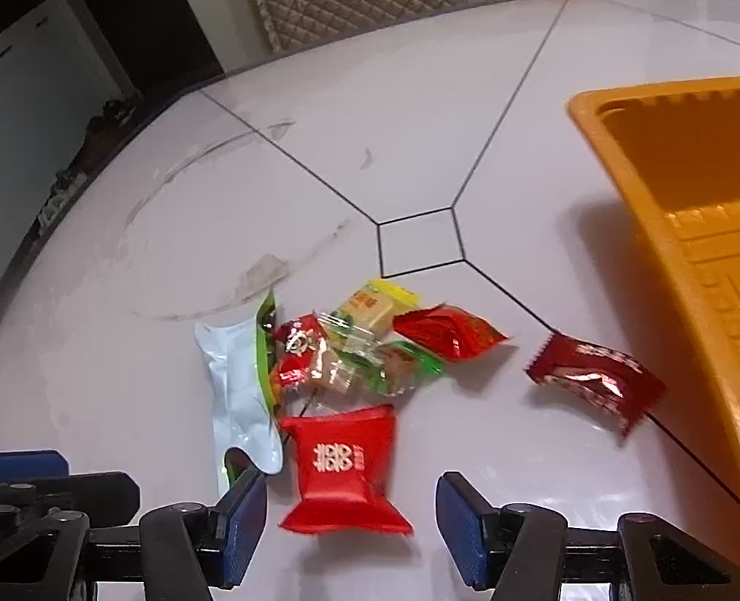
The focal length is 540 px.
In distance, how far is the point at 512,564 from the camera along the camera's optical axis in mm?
73

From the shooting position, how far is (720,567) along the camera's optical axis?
0.208 ft

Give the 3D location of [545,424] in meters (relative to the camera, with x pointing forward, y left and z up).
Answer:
(0.211, -0.072, -0.049)

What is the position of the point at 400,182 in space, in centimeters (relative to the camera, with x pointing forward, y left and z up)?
(34.3, -1.9, 7.5)

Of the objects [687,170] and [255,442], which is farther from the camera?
[687,170]

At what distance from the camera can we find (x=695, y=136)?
0.234 m

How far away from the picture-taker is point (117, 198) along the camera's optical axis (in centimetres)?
46.5

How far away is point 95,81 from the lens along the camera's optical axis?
2.621 meters

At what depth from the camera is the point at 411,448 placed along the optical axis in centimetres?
22.1

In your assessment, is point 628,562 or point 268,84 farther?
point 268,84

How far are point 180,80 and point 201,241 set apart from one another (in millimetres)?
2790

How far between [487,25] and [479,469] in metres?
0.443

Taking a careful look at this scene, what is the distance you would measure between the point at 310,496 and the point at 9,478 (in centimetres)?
12.1

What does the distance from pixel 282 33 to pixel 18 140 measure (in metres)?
1.694

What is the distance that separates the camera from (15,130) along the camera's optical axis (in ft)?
6.606

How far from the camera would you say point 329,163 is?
1.261 feet

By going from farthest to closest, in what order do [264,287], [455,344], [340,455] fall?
[264,287] → [455,344] → [340,455]

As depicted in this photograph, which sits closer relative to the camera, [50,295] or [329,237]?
[329,237]

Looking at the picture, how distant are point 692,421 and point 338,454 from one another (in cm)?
14.4

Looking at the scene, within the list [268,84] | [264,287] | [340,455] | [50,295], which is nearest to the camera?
[340,455]

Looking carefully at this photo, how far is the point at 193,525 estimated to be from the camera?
88 mm

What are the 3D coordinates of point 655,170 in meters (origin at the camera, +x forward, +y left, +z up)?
(0.246, -0.145, 0.069)

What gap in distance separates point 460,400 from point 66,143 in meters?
2.764
